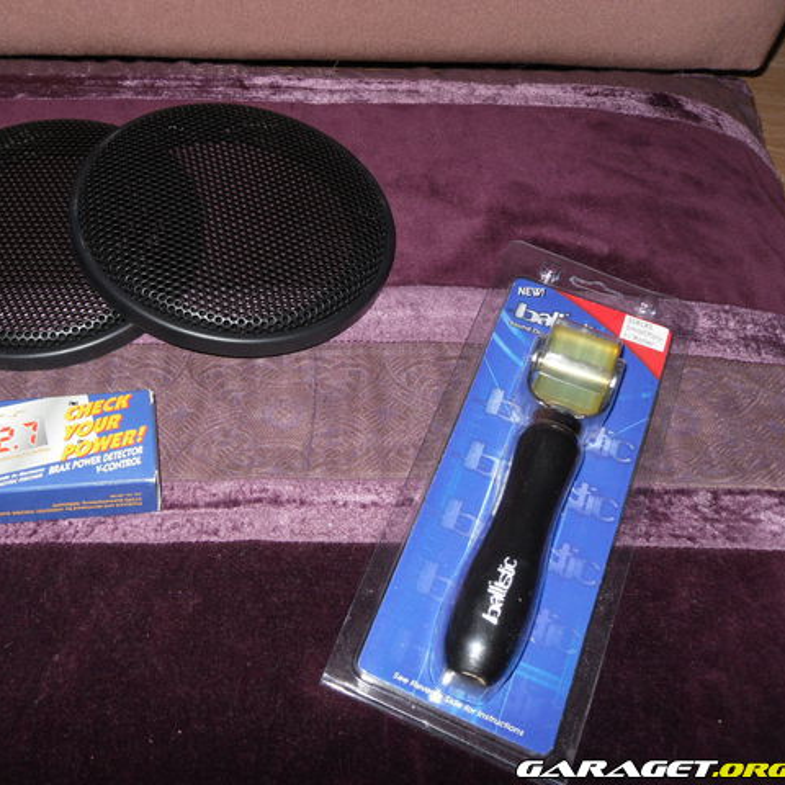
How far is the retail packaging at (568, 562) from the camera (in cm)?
46.7
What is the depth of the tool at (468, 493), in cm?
46.7
